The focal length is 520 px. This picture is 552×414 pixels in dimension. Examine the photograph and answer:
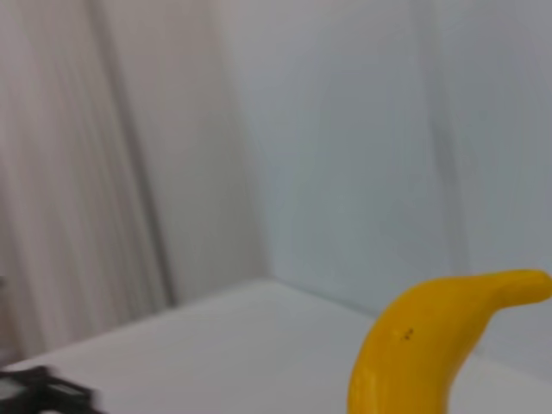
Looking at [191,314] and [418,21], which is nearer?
[418,21]

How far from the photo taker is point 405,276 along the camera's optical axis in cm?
62.6

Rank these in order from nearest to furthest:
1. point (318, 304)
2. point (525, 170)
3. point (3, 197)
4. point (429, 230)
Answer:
point (525, 170) → point (429, 230) → point (318, 304) → point (3, 197)

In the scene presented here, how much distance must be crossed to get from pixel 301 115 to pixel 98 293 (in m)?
1.19

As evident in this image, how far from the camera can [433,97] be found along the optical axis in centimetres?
52.0

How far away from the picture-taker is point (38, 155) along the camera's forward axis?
156.9cm

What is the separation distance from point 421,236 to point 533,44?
0.24 metres

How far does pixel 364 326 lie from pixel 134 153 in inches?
43.33

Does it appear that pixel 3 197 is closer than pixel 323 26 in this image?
No

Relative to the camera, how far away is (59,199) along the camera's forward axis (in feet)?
5.26

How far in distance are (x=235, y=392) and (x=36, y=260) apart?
1323 millimetres

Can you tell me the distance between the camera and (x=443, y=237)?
1.823 ft

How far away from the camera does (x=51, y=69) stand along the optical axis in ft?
4.95

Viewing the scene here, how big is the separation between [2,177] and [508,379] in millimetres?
1548

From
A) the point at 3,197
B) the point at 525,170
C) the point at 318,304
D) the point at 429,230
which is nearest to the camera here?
the point at 525,170

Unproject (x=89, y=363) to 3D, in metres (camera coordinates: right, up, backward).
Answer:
(-0.250, -0.201, -0.683)

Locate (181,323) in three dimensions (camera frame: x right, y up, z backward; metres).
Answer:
(-0.145, -0.167, -0.757)

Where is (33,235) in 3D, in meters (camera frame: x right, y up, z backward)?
(-0.773, -0.083, -1.640)

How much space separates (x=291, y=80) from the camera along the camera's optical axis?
0.74 m

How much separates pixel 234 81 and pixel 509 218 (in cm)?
55.3

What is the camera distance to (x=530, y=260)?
467 millimetres

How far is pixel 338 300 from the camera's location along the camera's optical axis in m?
0.76

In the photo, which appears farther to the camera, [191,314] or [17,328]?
[17,328]
